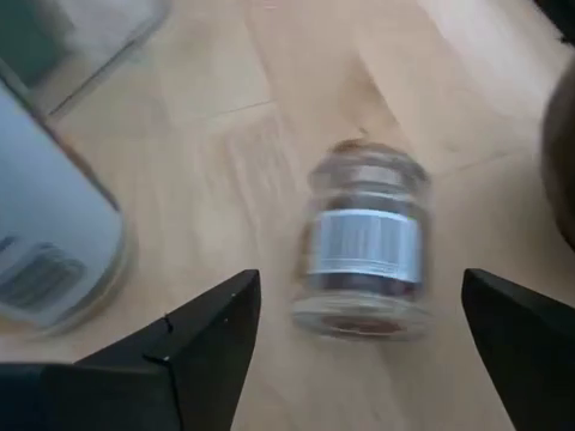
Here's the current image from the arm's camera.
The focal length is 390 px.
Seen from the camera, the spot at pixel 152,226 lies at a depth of 15.3 centimetres.
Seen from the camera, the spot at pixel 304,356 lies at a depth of 13.1 centimetres.
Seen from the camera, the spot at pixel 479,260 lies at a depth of 14.4 centimetres.
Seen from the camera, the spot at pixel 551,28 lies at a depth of 20.1 centimetres.
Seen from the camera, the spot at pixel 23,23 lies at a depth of 17.5 centimetres.
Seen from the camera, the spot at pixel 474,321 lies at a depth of 9.5 centimetres.
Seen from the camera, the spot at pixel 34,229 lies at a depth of 9.6 centimetres.
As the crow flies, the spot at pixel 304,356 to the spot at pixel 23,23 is 18.0 centimetres.
